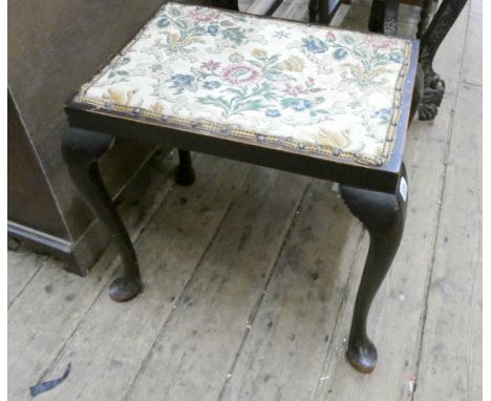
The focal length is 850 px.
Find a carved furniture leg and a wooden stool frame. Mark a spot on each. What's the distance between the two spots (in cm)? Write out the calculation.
Carved furniture leg: at (377, 259), depth ≈ 126.8 cm
Wooden stool frame: at (355, 184), depth ≈ 120.6 cm
Gap in the image plane ≈ 11.8 cm
Depth gap = 126.8 - 120.6 = 6.2 cm
Straight-line distance = √(gap in the image plane² + depth gap²) = √(11.8² + 6.2²) = 13.3 cm
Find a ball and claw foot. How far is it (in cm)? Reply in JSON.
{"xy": [431, 98], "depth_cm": 186.9}
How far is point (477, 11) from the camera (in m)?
2.282
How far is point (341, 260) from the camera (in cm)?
160.8
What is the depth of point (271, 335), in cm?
149.5
